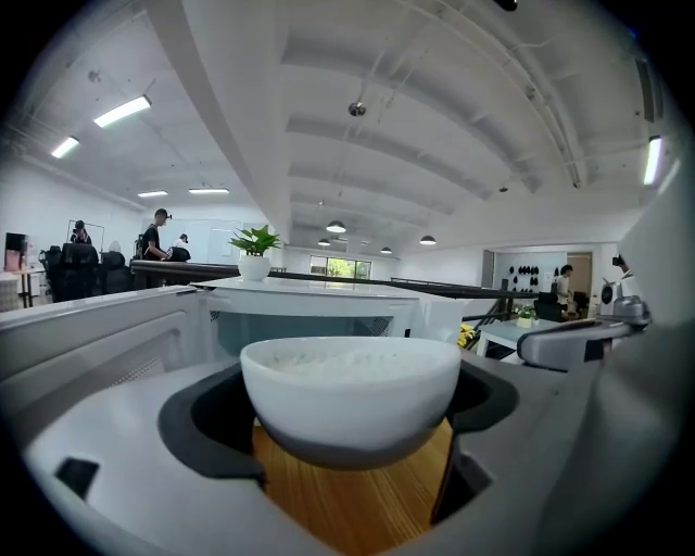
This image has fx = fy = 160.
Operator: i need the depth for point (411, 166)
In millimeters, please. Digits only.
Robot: 3221
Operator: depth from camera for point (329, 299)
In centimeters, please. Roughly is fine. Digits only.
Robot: 23
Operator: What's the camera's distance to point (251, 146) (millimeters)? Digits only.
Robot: 1412
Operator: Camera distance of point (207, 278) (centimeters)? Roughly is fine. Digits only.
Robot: 57
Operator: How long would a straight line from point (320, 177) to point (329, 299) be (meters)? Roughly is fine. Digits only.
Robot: 4.46
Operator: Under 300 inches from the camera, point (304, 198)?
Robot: Yes
